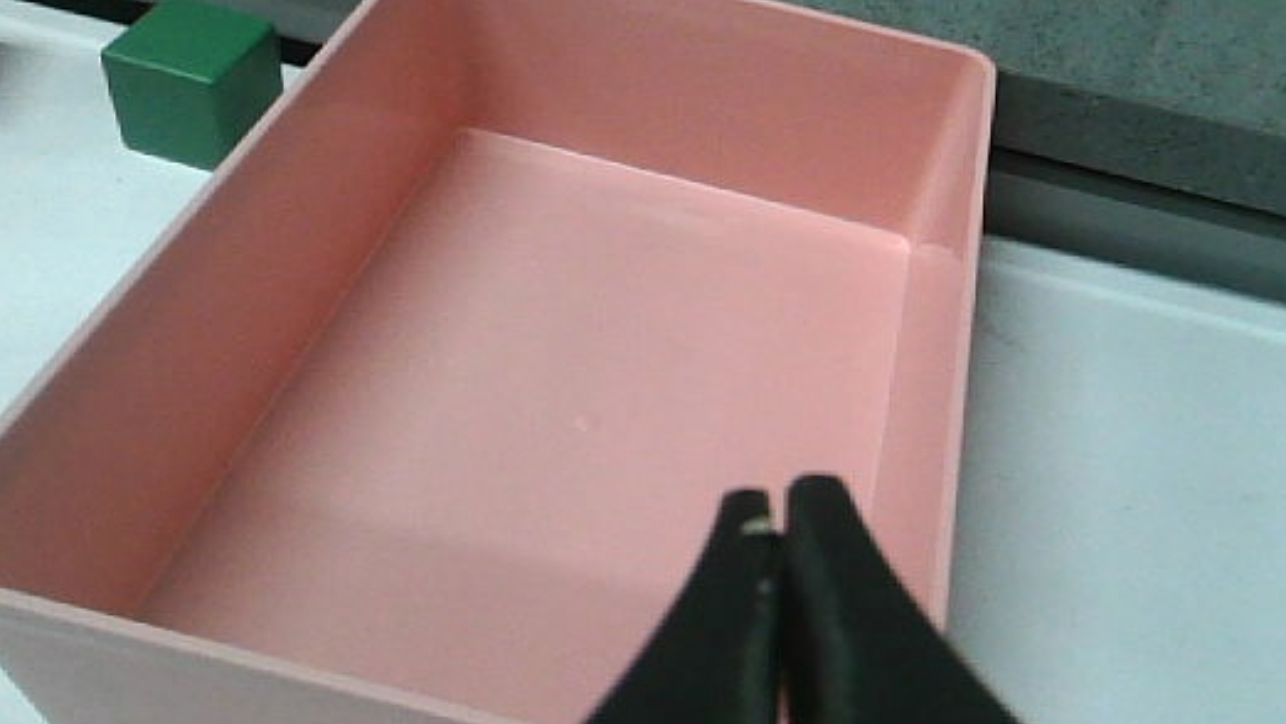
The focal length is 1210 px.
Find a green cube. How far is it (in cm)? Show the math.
Pixel: (195, 70)
Opposite edges: (168, 159), (208, 4)
Span in the image = √((208 − 168)² + (159 − 4)²) = 160 px
Real span ≈ 6.8 cm
Distance from the camera = focal length × real span / span in the image = 1210 × 6.8 / 160 = 51.4 cm
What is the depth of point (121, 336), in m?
0.338
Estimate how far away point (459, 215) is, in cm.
51.5
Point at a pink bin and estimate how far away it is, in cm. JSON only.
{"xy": [590, 247], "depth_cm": 51.6}
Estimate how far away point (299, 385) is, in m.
0.439
